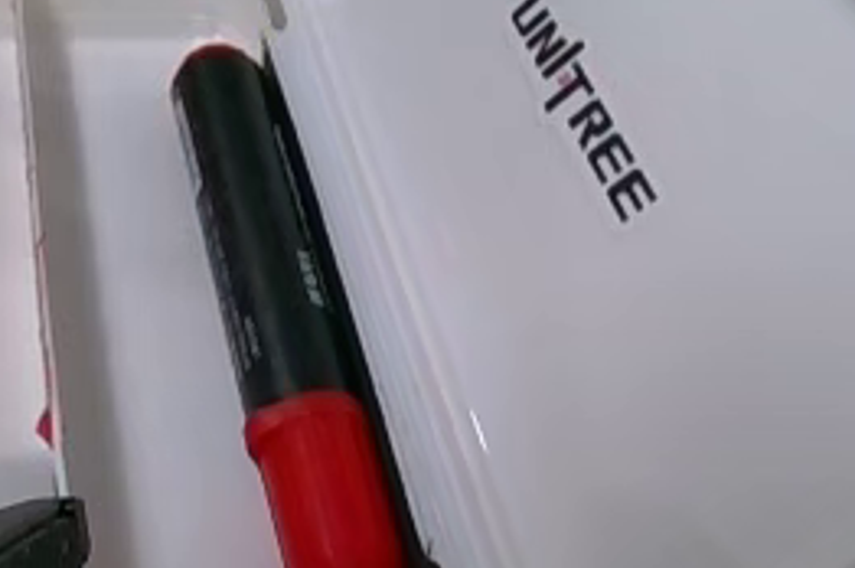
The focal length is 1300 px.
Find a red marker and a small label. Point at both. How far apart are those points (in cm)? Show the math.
Red marker: at (305, 419), depth: about 18.9 cm
Small label: at (575, 106), depth: about 18.9 cm
Gap across the image: about 6.1 cm
Depth gap = 18.9 - 18.9 = 0.0 cm
Total distance = sqrt(gap across the image^2 + depth gap^2) = sqrt(6.1^2 + 0.0^2) = 6.1 cm
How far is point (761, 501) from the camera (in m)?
0.144
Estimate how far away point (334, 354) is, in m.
0.198
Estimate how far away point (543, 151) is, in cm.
19.3
